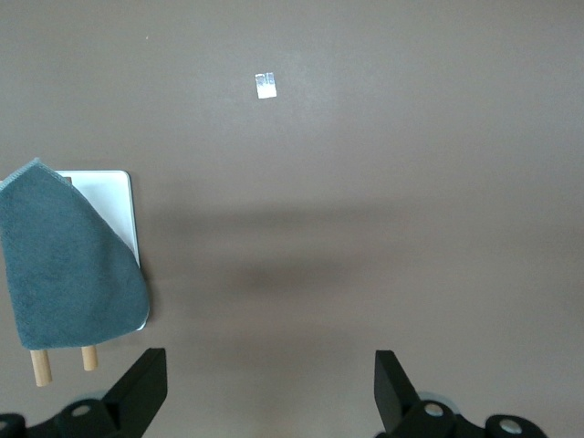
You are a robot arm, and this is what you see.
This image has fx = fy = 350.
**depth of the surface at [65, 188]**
roughly 15.2 in

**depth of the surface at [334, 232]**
roughly 20.3 in

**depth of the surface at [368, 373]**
roughly 22.3 in

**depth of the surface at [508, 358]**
roughly 22.3 in

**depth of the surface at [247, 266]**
roughly 20.7 in

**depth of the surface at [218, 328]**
roughly 21.4 in

